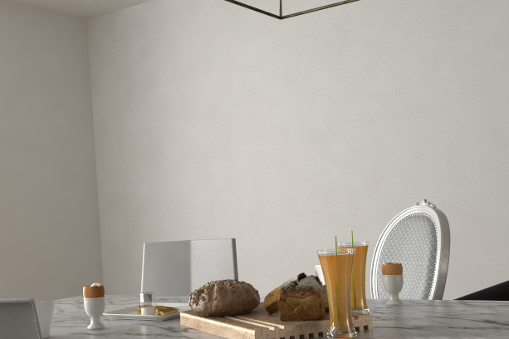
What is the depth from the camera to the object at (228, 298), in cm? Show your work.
Edges: (188, 298), (259, 298)
Physical size across the view: about 15.5 cm
Size in pixels = 259 - 188 = 71 px
Focal length: about 740 px
Depth = focal length * physical size / size in pixels = 740 * 15.5 / 71 = 161.5 cm
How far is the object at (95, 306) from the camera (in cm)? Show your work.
Edges: (94, 282), (94, 329)
Physical size across the view: about 10.8 cm
Size in pixels = 329 - 282 = 47 px
Depth = focal length * physical size / size in pixels = 740 * 10.8 / 47 = 170.0 cm
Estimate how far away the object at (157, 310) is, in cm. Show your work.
Edges: (137, 309), (178, 311)
Physical size across the view: about 10.5 cm
Size in pixels = sqrt((178 - 137)^2 + (311 - 309)^2) = 41 px
Depth = focal length * physical size / size in pixels = 740 * 10.5 / 41 = 189.5 cm
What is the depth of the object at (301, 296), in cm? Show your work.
Edges: (301, 273), (301, 320)
Physical size across the view: about 9.4 cm
Size in pixels = 320 - 273 = 47 px
Depth = focal length * physical size / size in pixels = 740 * 9.4 / 47 = 148.0 cm
